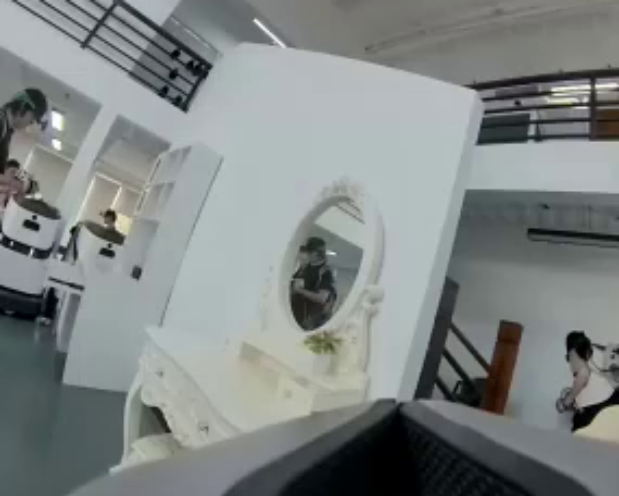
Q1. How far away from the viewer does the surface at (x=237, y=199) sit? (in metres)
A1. 2.217 metres from the camera.

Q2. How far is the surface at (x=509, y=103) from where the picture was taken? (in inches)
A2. Roughly 113.1 inches from the viewpoint.

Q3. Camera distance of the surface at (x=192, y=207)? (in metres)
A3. Roughly 2.565 metres.

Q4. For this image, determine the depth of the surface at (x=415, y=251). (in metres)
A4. Estimated at 1.092 metres.

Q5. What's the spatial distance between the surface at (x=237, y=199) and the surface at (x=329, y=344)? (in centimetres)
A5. Looks like 140.5 centimetres.

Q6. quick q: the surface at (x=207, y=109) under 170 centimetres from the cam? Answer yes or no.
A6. no

